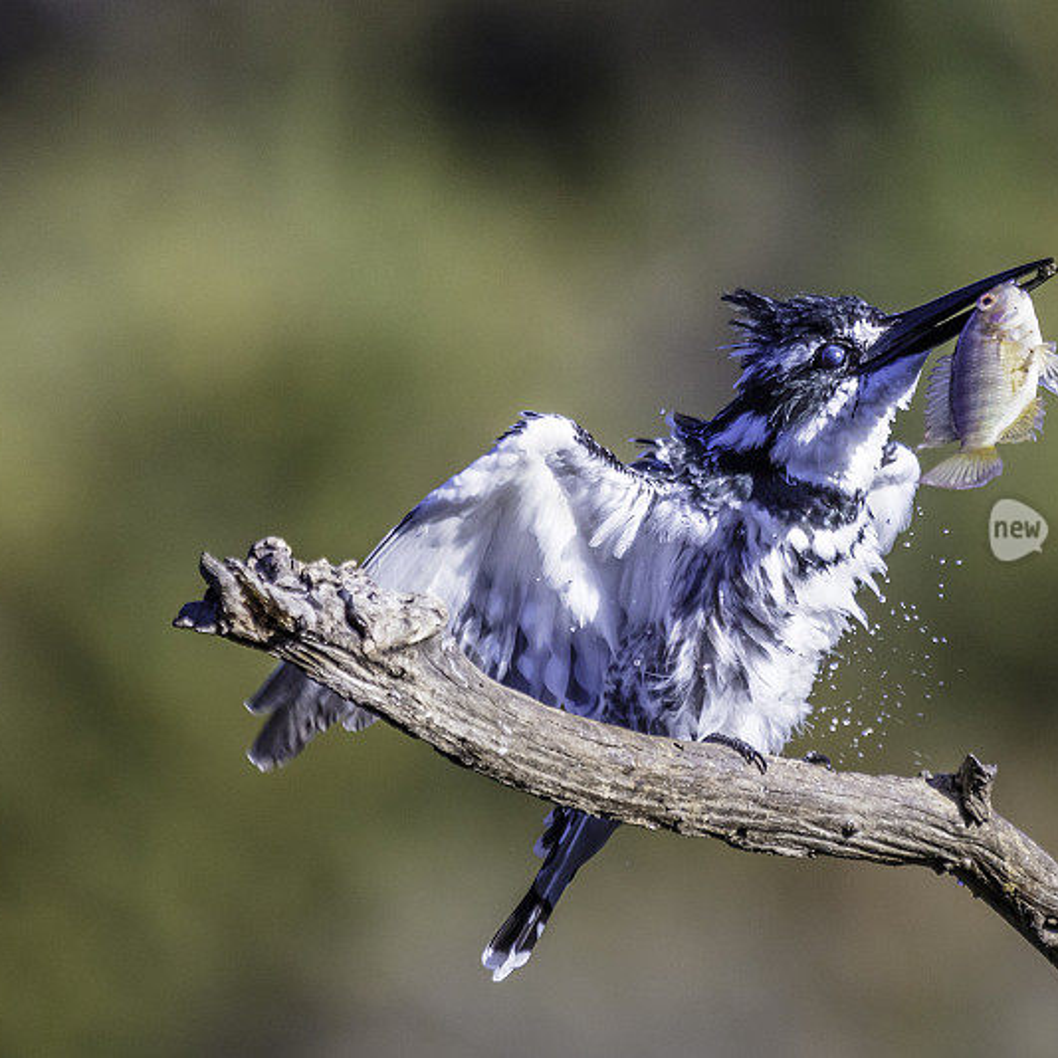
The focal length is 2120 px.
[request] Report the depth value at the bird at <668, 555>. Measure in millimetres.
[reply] Approximately 565 mm
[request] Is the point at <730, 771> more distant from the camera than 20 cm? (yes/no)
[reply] Yes
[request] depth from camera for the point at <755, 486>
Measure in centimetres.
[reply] Approximately 56.5 cm
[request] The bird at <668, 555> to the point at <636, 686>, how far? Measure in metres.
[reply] Approximately 0.038 m
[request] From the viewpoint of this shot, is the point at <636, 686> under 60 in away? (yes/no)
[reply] Yes
